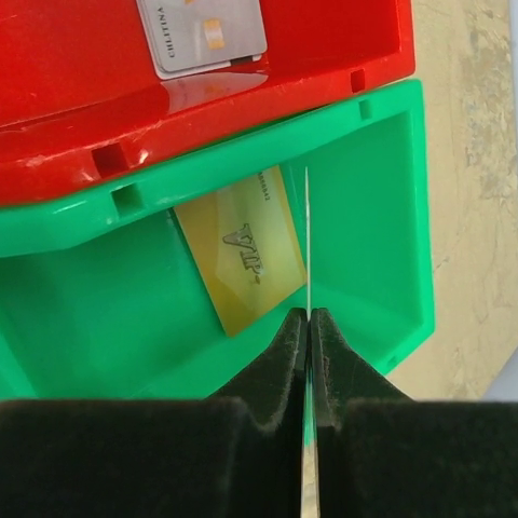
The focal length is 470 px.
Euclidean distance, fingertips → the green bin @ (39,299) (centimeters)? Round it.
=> 11 centimetres
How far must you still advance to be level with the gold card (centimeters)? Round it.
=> 7 centimetres
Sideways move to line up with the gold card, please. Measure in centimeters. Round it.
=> left 4 centimetres
